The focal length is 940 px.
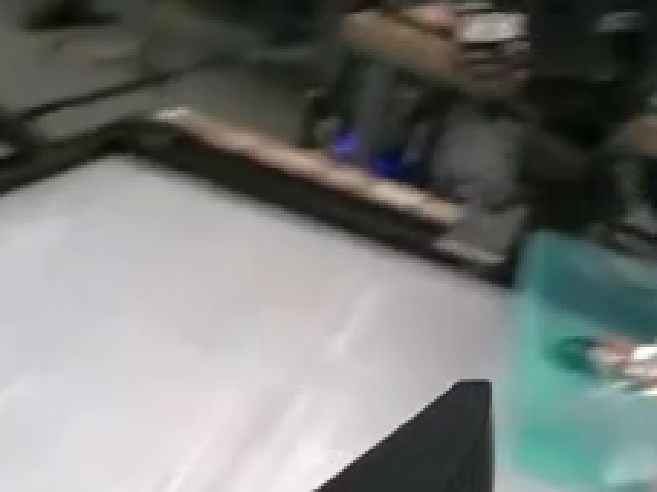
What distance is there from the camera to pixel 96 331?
0.55 meters

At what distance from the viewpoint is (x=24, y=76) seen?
395.3 centimetres

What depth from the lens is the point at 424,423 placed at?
0.09m

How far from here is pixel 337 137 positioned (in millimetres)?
2833

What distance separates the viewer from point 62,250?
2.084 feet

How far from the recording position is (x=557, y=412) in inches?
19.65

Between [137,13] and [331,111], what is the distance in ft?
7.43

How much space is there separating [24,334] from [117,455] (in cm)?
11.3

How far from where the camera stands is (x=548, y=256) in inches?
28.72

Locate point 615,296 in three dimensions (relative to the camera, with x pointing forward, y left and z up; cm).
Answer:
(72.9, -23.0, -4.1)

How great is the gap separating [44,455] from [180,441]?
6.0 centimetres

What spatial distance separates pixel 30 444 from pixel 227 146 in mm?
497

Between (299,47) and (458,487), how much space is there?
4653mm

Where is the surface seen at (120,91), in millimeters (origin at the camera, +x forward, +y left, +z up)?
(4027, 793, 615)

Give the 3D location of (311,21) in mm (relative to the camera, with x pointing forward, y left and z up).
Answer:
(4593, 58, 1061)

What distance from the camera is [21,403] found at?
473 mm

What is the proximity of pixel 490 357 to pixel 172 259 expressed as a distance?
0.728 feet

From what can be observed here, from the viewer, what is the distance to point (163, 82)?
4267mm
